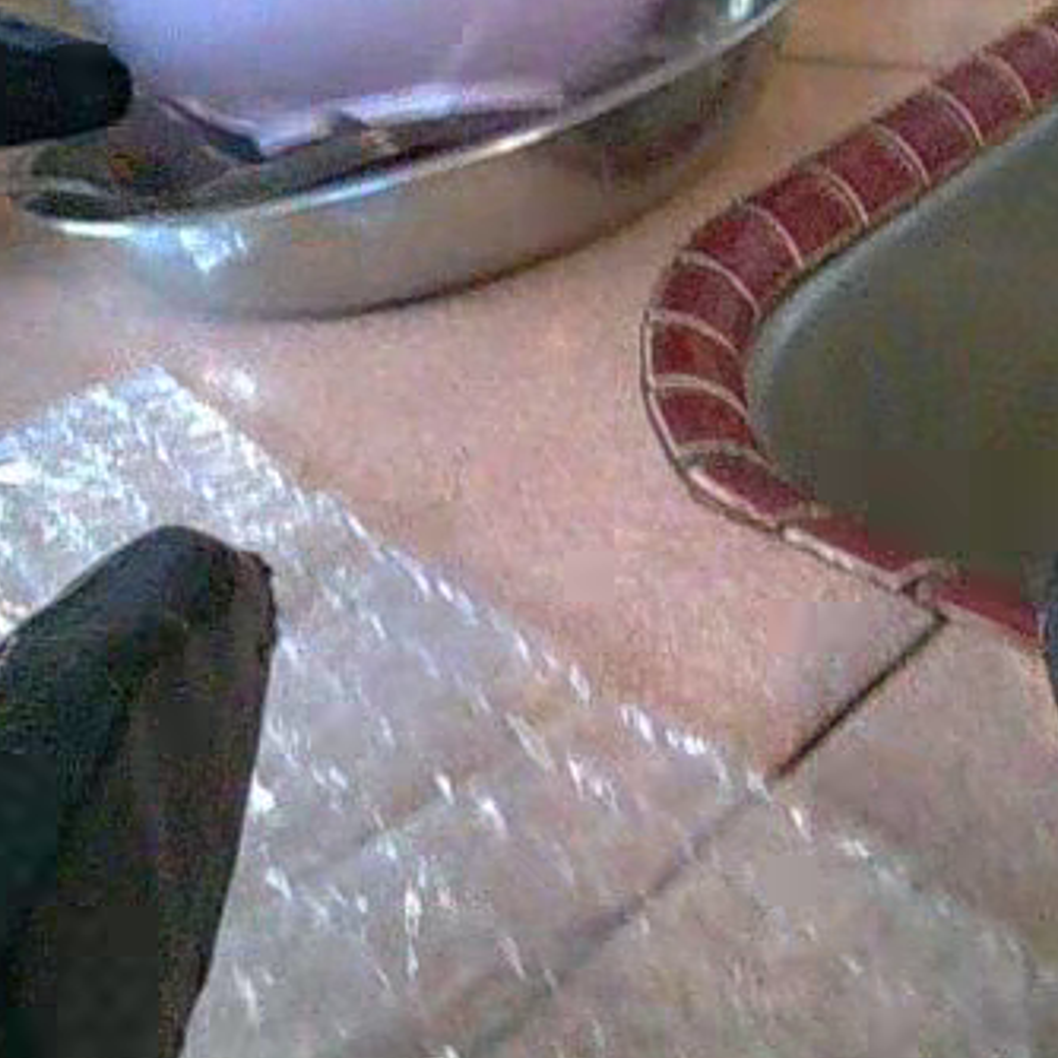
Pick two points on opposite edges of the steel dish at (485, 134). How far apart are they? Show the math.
Physical size ≈ 13.2 cm
Endpoints: (132, 264), (780, 27)
Size in pixels = √((780 - 132)² + (264 - 27)²) = 690 px
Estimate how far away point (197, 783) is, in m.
0.082
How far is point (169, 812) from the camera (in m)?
0.076
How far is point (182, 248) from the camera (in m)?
0.235
